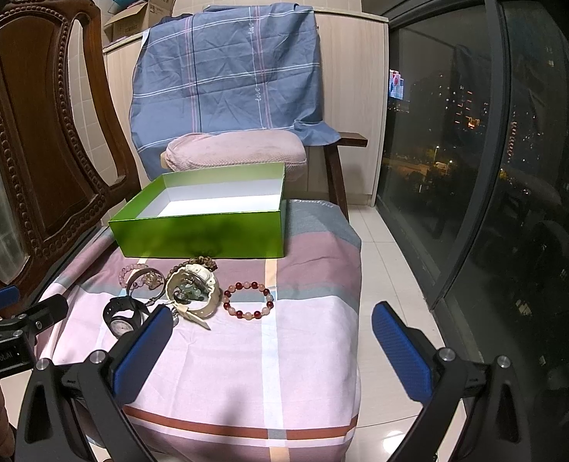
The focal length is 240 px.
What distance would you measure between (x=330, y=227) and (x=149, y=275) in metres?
0.287

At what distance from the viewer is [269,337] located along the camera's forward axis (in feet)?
0.733

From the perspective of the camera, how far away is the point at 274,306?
257 mm

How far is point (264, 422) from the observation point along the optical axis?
14.8cm

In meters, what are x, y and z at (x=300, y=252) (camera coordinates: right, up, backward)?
(0.023, -0.029, -0.328)

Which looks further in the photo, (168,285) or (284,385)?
(168,285)

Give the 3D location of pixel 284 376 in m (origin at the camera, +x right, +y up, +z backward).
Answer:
(0.001, -0.131, -0.186)

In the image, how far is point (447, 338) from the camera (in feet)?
1.958

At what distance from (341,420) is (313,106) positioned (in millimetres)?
1148

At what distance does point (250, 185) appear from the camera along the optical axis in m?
0.479

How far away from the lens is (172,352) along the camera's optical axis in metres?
0.203

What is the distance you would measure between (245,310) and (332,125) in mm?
1100

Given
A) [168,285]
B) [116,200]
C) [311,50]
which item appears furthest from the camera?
[311,50]

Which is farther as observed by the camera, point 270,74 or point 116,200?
point 270,74

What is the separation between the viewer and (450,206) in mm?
683

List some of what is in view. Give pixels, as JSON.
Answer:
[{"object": "bead bracelet", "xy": [248, 299]}]

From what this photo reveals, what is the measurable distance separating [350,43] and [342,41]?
0.043m

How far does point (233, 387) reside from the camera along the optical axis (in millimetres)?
176
